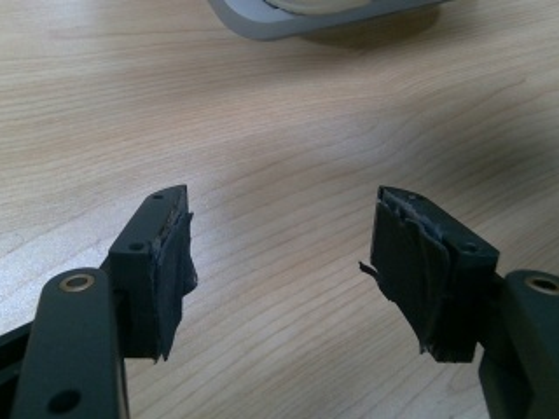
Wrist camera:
pixel (x=201, y=112) z distance from camera: 18.3 cm.
depth separation pixel (x=131, y=383) to pixel (x=476, y=198): 10.2 cm.
camera-to-pixel (x=245, y=119) distance: 19.1 cm.
pixel (x=194, y=189) z-depth: 16.5 cm.
distance from camera to pixel (x=89, y=187): 14.8 cm.
